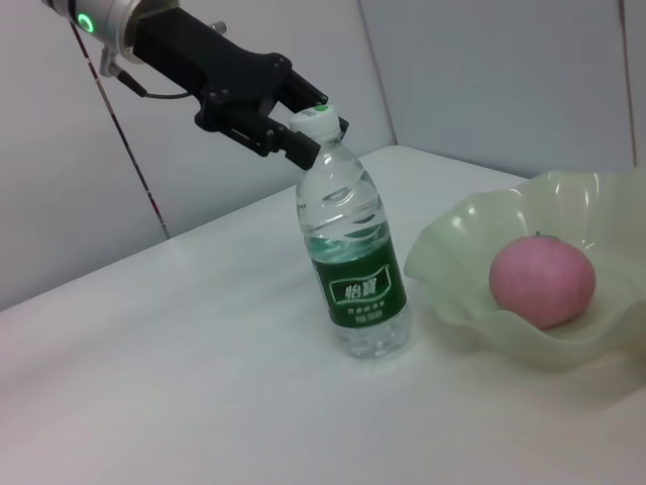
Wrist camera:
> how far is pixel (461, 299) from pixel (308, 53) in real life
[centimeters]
I'd say 50.3 cm.
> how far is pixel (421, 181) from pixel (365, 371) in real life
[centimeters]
I'd say 35.6 cm.
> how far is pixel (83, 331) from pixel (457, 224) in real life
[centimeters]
I'd say 39.2 cm.
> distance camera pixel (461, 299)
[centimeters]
It's roughly 45.0 cm from the lens.
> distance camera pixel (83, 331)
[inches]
I'd estimate 24.7 in.
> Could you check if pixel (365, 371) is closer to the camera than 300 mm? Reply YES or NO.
NO
